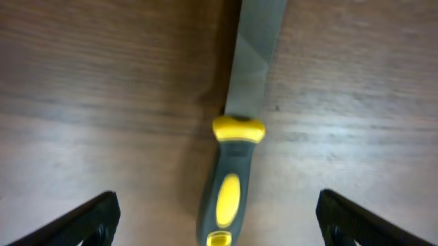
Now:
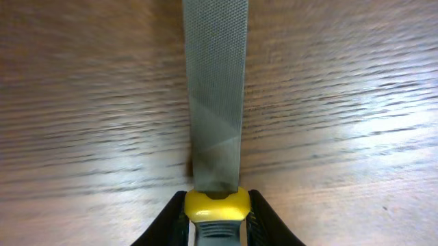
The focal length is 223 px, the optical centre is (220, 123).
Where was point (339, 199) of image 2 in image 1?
[331, 171]
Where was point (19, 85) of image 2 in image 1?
[155, 22]
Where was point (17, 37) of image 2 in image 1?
out of view
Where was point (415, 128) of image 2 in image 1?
[393, 128]
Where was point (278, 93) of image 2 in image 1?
[329, 83]
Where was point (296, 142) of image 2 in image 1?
[324, 121]
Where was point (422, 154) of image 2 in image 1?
[390, 147]
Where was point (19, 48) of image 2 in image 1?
out of view
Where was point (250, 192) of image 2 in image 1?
on the gripper
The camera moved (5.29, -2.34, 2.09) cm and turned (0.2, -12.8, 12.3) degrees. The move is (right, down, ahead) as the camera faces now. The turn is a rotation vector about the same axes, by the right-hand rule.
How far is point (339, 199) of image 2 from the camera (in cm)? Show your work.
Same point in image 1: (331, 171)
Lens distortion: small
With the camera's turn undone = (331, 171) rotated by (-0.2, 12.8, -12.3) degrees = (412, 145)
Parallax in x = 412 − 339 = 73 px
Pixels from centre = 412 − 220 = 192 px
Depth = (focal length × move right − pixels from centre × move ahead) / parallax = (223 × 5.29 − 192 × 2.09) / 73 = (1179.67 − 401.28) / 73 = 778.39 / 73 = 10.7 cm
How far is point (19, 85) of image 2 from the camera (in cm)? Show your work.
Same point in image 1: (155, 22)
Lens distortion: small
With the camera's turn undone = (155, 22) rotated by (-0.2, 12.8, -12.3) degrees = (188, 38)
Parallax in x = 188 − 19 = 169 px
Pixels from centre = 188 − 220 = -32 px
Depth = (focal length × move right − pixels from centre × move ahead) / parallax = (223 × 5.29 − (-32) × 2.09) / 169 = (1179.67 − (-66.88)) / 169 = 1246.55 / 169 = 7.4 cm
